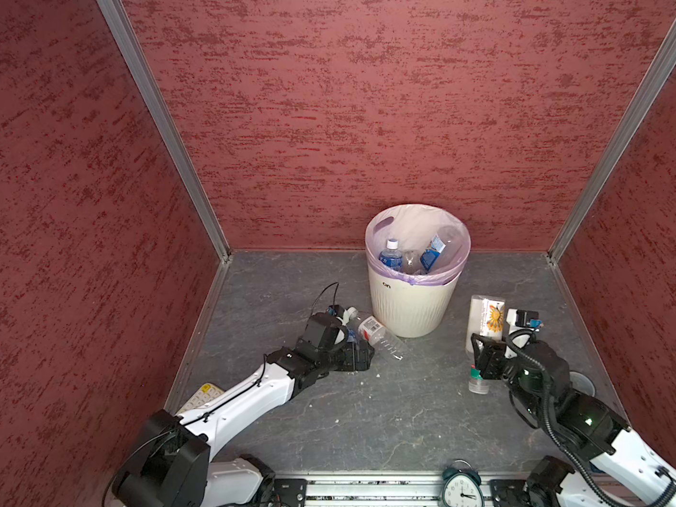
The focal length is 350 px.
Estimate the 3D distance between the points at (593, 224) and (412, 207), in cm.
58.7
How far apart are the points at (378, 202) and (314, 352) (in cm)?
60.1
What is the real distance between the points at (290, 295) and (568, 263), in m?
0.961
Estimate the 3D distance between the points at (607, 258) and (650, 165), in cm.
26.2
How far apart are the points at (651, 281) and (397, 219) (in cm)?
64.6
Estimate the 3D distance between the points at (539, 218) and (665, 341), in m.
0.513
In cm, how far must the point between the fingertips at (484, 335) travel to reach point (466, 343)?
4.4
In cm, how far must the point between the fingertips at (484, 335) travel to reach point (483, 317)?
4.8
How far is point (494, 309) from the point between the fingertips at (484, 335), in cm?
6.4
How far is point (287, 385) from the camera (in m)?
0.578
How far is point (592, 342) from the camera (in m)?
1.071
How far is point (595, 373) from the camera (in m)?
0.991
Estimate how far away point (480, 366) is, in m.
0.672
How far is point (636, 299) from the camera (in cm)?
89.6
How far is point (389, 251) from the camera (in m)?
0.995
